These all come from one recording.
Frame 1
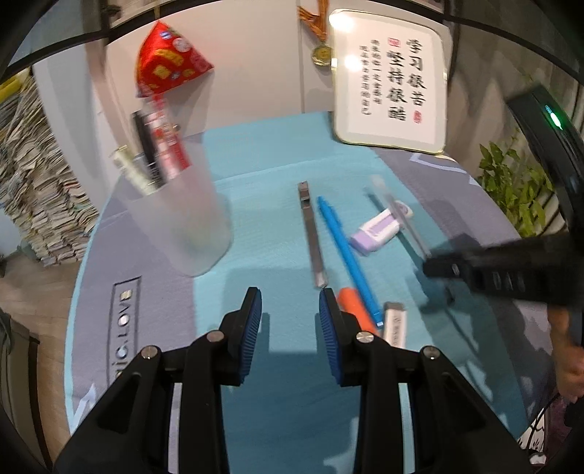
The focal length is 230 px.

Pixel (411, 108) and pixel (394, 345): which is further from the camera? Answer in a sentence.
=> The farther one is pixel (411, 108).
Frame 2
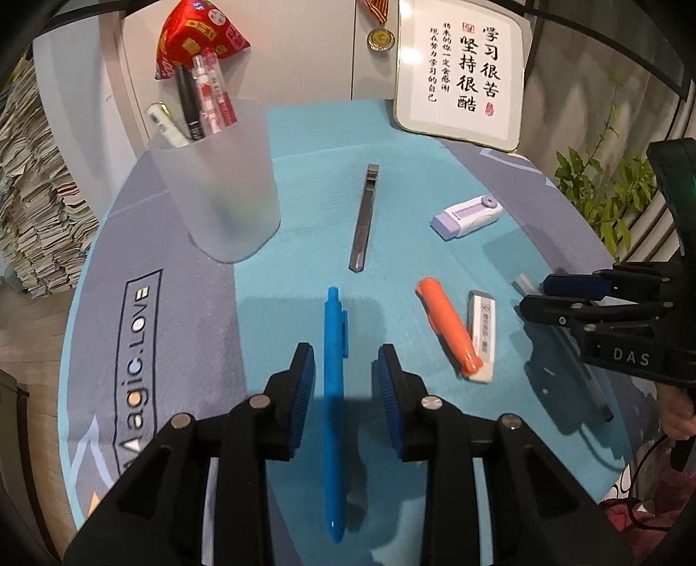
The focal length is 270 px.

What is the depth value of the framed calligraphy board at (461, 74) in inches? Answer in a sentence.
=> I'd say 10.0 inches.
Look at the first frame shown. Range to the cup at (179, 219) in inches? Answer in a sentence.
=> I'd estimate 5.4 inches.
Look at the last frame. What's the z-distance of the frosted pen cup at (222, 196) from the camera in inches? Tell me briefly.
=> Around 5.3 inches.
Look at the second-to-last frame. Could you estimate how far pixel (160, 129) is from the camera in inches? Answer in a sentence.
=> I'd say 5.6 inches.
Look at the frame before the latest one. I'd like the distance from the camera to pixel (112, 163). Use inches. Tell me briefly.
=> 18.8 inches, roughly.
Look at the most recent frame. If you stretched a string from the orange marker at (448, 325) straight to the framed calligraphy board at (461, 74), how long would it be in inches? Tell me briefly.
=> Close to 13.3 inches.
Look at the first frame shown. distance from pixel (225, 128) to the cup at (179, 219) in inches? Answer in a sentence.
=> My estimate is 12.3 inches.
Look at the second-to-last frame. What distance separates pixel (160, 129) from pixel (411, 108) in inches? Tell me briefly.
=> approx 13.3 inches
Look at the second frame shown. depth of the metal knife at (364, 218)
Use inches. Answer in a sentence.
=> The depth is 7.9 inches.
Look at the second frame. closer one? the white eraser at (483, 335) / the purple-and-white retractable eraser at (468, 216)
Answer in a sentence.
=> The white eraser is closer to the camera.
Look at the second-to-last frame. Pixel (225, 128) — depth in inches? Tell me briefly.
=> 14.8 inches, roughly.
